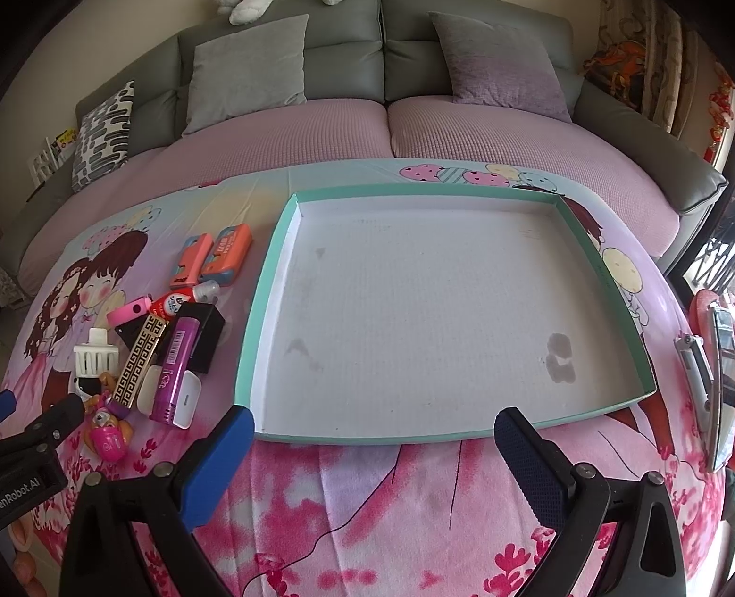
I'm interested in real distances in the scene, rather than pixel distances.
### How far would I have to move to get from the point at 380,230 to the point at 356,458 in a straight line?
Approximately 20.1 centimetres.

### is the point at 356,458 further away than 37 centimetres from cam
(Y/N)
N.

### distance the point at 200,402 and the point at 505,498
Approximately 22.1 centimetres.

### Determine whether the point at 380,230 or the point at 268,314 is closer to the camera.
The point at 268,314.

### Please report the distance between the lens and the point at 505,498.
Approximately 12.7 centimetres.

### I want to know how far the point at 321,186 is from the camera.
Approximately 34.2 centimetres.

### More than 100 centimetres between the camera and the point at 228,150? (Y/N)
N.

### For this image, determine the depth of the point at 200,402.
Approximately 18.2 centimetres.

